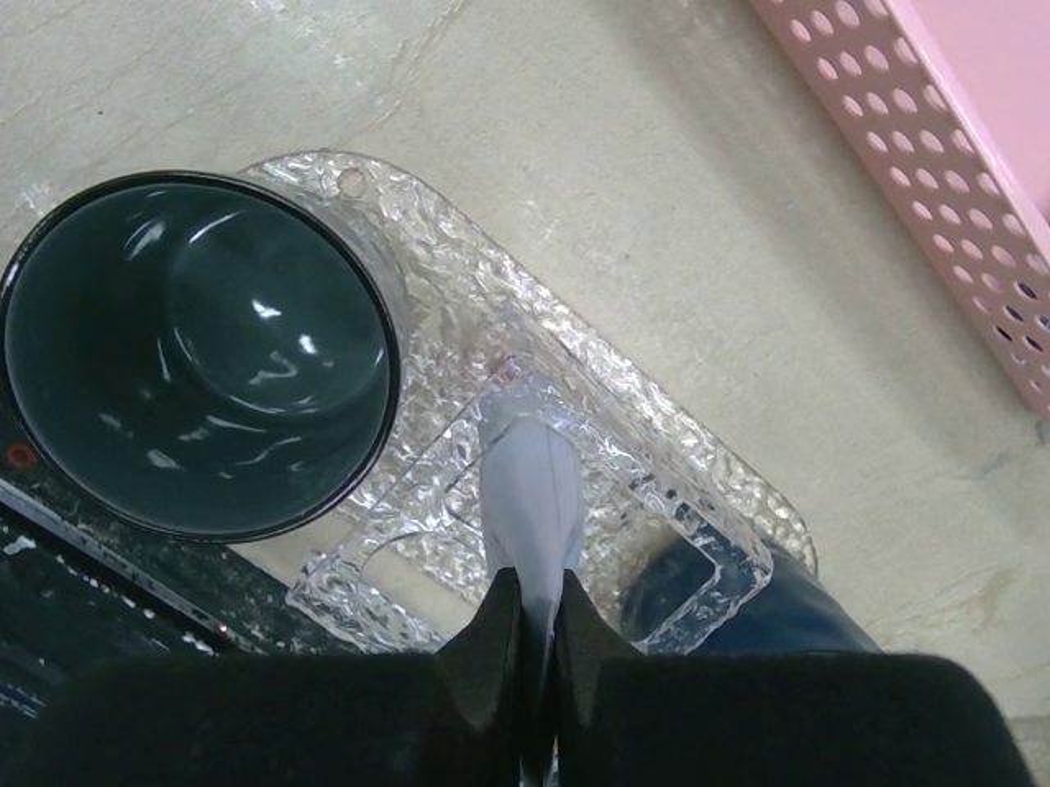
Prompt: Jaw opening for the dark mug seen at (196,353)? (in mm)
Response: 88 millimetres

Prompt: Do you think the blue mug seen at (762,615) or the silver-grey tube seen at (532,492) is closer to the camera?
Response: the silver-grey tube

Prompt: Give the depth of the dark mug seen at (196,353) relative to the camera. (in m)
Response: 0.239 metres

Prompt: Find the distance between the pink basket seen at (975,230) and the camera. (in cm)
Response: 22.1 centimetres

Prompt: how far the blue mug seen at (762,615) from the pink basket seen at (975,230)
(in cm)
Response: 13.9 centimetres

